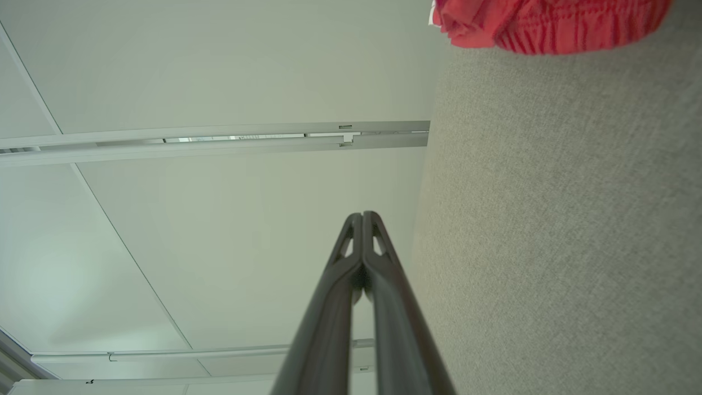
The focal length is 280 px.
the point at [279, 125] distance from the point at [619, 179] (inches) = 27
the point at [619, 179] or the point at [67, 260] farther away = point at [67, 260]
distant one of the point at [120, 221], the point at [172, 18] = point at [120, 221]
